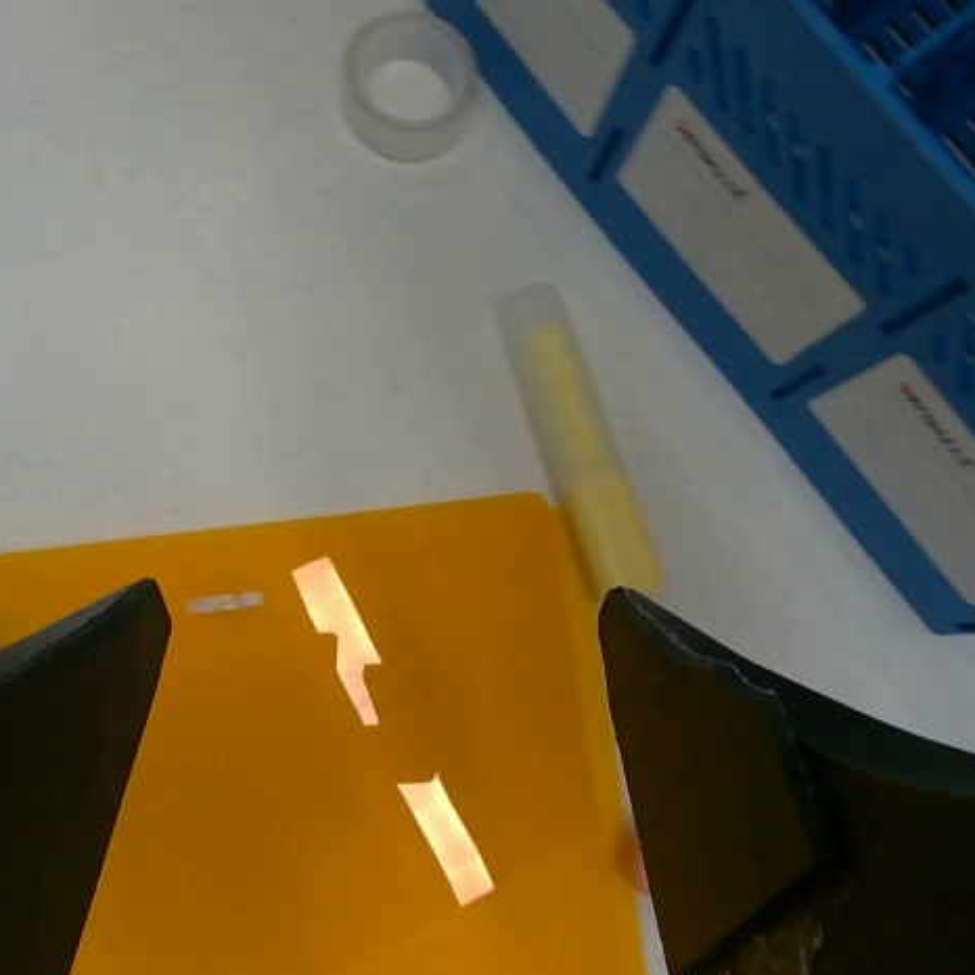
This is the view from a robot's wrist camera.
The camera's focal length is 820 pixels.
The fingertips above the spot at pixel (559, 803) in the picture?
yes

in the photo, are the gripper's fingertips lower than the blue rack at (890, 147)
yes

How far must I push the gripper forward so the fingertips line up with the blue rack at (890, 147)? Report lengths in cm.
11.1

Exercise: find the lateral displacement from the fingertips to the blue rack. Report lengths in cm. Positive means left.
-12.0

